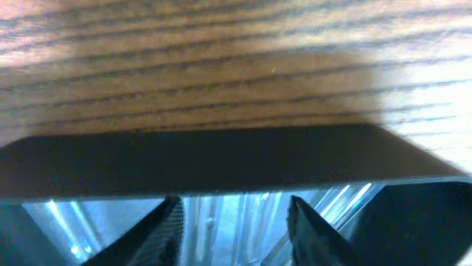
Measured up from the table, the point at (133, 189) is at 43 mm.
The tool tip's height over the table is 20 mm.
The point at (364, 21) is 0 mm above the table.
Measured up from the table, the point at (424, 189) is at 25 mm.
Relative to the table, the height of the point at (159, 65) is 0 mm.
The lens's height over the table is 90 mm.
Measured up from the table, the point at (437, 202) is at 30 mm.
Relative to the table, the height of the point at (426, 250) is 35 mm.
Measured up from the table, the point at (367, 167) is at 38 mm.
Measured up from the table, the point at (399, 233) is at 23 mm.
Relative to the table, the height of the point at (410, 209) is 23 mm.
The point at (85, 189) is 42 mm above the table.
